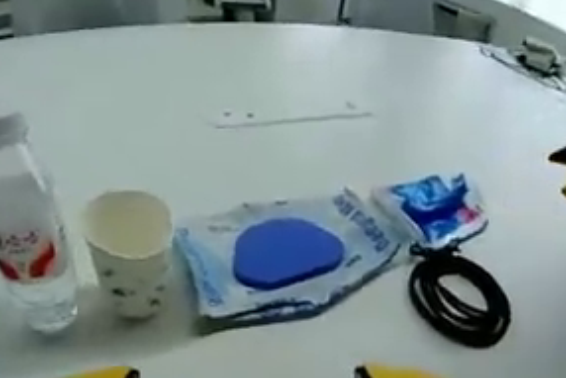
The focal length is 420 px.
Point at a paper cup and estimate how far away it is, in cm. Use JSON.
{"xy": [127, 222], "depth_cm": 31.0}
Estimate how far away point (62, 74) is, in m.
0.703
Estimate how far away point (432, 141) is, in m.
0.631
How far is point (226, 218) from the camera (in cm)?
39.9
